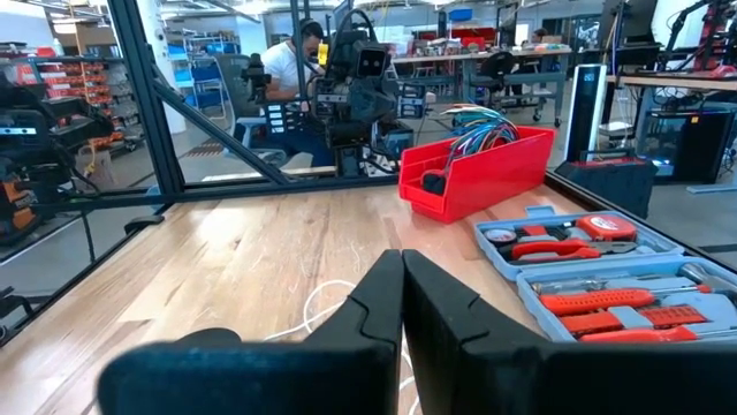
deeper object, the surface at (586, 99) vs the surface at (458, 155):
the surface at (586, 99)
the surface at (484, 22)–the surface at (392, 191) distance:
470.3 cm
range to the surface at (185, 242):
55.7 cm
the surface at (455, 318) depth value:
6.6 cm
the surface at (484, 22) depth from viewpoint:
459.2 cm
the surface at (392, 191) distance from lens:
70.1 cm
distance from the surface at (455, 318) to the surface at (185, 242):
56.9 cm
